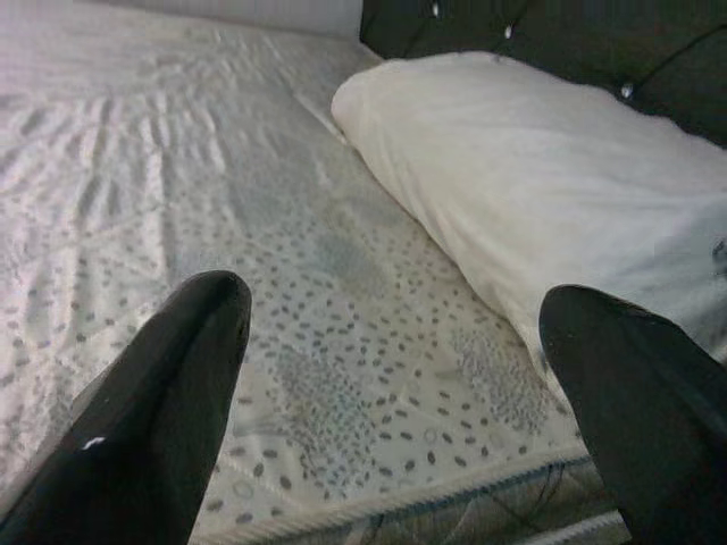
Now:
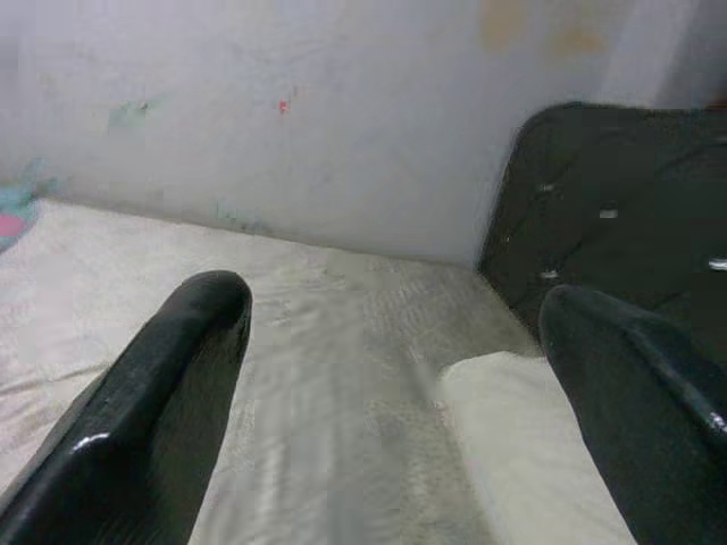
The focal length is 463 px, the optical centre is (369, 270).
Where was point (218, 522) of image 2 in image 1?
[99, 206]
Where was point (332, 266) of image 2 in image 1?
[193, 31]
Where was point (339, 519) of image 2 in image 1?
[241, 200]
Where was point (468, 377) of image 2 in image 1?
[360, 85]
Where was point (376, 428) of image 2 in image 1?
[269, 143]
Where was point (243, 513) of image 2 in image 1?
[129, 199]
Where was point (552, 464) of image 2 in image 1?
[452, 108]
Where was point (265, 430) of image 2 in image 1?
[139, 145]
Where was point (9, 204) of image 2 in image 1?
out of view
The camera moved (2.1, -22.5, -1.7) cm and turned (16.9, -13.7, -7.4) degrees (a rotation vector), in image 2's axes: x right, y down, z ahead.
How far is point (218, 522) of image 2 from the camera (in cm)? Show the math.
In image 1: (99, 206)
Lens distortion: small
Corrected for the turn = (99, 206) rotated by (-16.9, 13.7, 7.4) degrees = (234, 319)
Shift in y = 319 - 522 = -203 px
Pixels from centre = 319 - 270 = 49 px
Depth = (focal length * move down - pixels from centre * move ahead) / shift = (463 * (-22.5) - 49 * (-1.7)) / (-203) = (-10417.5 - (-83.3)) / (-203) = -10334.2 / (-203) = 50.9 cm
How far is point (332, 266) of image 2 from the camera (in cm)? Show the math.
In image 1: (193, 31)
Lens distortion: small
Corrected for the turn = (193, 31) rotated by (-16.9, 13.7, 7.4) degrees = (341, 182)
Shift in y = 182 - 266 = -84 px
Pixels from centre = 182 - 270 = -88 px
Depth = (focal length * move down - pixels from centre * move ahead) / shift = (463 * (-22.5) - (-88) * (-1.7)) / (-84) = (-10417.5 - 149.6) / (-84) = -10567.1 / (-84) = 125.8 cm
